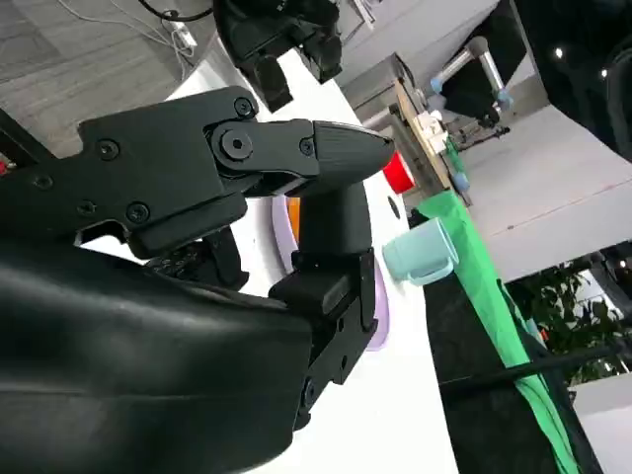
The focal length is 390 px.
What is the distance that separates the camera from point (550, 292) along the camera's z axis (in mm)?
4314

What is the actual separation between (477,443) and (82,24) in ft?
5.493

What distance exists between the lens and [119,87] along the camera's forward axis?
4.351ft

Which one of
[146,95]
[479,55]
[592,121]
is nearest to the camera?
[146,95]

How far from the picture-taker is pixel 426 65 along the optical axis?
270.5cm

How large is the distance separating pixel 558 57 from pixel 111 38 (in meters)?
3.400

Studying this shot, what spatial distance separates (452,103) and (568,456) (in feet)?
8.121

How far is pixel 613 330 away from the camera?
383.2 centimetres

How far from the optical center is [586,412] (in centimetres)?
200.1

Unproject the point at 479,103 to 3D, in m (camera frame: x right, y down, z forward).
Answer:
(1.111, -0.939, 2.619)

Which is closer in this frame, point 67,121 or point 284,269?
point 284,269

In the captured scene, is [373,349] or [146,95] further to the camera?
[146,95]

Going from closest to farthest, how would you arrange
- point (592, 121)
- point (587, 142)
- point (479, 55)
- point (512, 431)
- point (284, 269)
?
point (284, 269)
point (512, 431)
point (479, 55)
point (587, 142)
point (592, 121)

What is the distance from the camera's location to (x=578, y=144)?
9.241 ft

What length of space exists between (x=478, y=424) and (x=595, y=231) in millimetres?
2468

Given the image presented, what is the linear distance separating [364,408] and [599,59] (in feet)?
13.104

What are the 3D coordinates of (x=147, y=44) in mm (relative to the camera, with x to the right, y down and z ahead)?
(-677, -790, 1542)

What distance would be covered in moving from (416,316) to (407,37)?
8.295 ft

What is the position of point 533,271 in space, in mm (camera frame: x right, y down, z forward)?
(1603, 224, 2834)

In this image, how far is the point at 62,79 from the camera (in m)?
1.147

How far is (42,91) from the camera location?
42.35 inches

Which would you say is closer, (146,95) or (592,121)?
(146,95)

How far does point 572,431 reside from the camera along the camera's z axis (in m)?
0.965
